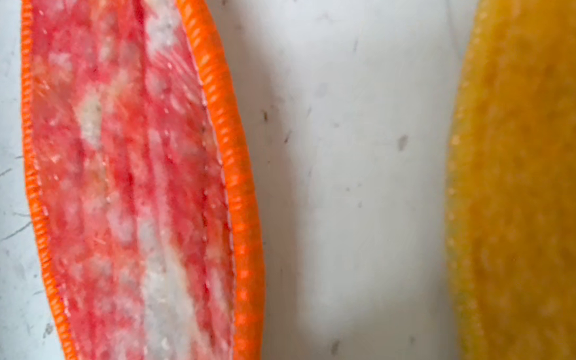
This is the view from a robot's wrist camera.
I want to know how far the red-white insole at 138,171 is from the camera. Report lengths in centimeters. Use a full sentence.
From the viewpoint of this photo, the red-white insole at 138,171 is 10.2 cm away.

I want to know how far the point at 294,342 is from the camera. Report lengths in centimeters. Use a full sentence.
From the viewpoint of this photo, the point at 294,342 is 10.1 cm away.

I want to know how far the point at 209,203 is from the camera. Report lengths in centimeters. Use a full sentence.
From the viewpoint of this photo, the point at 209,203 is 9.7 cm away.

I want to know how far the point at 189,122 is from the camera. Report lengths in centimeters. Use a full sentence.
From the viewpoint of this photo, the point at 189,122 is 9.8 cm away.

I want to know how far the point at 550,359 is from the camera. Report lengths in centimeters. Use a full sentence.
From the viewpoint of this photo, the point at 550,359 is 7.6 cm away.

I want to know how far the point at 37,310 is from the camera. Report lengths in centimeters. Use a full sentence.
From the viewpoint of this photo, the point at 37,310 is 12.7 cm away.

